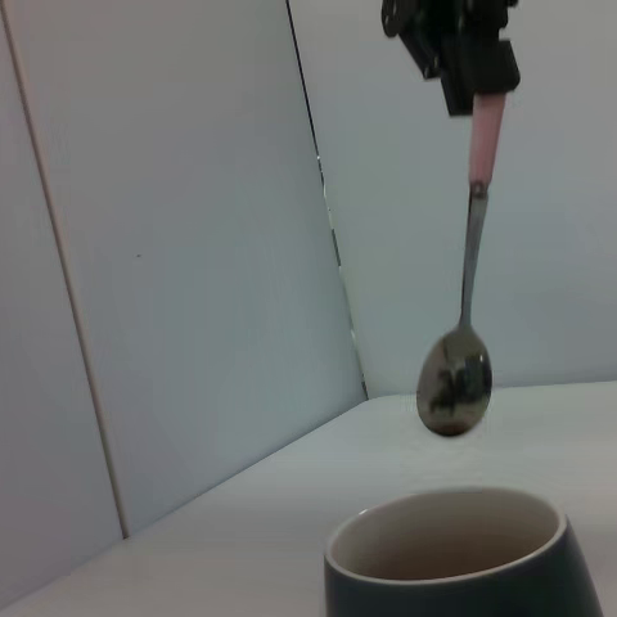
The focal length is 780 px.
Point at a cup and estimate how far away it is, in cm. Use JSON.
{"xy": [473, 552], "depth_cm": 28.1}
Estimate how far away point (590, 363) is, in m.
0.783
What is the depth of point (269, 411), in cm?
77.0
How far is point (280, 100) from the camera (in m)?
0.858
